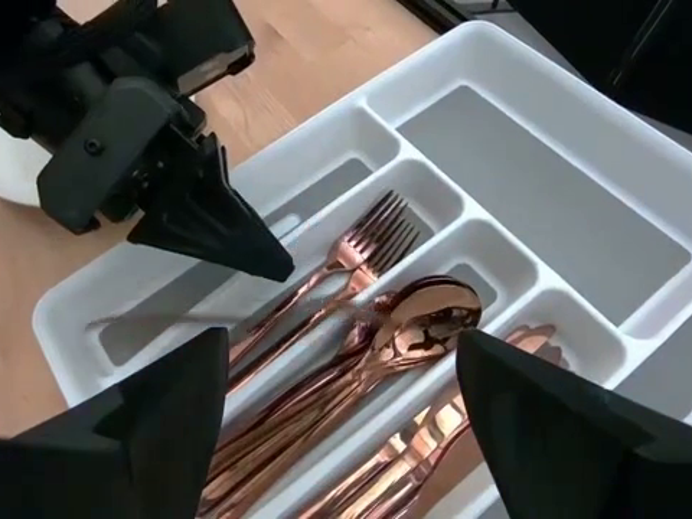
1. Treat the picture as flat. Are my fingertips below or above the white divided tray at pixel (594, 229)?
below
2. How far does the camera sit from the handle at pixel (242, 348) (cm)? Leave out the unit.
30.0
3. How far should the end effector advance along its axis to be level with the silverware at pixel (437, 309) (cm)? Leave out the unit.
14.3
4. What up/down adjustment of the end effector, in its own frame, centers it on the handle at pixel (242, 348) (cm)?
10.1 down
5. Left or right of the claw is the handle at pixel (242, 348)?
left
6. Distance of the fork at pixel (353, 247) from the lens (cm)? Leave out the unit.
31.7
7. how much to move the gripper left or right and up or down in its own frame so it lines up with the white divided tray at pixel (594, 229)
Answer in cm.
18.8 to the right, then 3.3 down
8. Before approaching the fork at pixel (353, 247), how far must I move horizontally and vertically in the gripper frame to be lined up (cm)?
2.5 to the right, then 4.6 down
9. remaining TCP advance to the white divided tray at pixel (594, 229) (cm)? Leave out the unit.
20.5
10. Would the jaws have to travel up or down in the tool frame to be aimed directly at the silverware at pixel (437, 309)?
down
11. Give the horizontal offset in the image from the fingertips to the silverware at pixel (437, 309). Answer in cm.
6.7 to the right
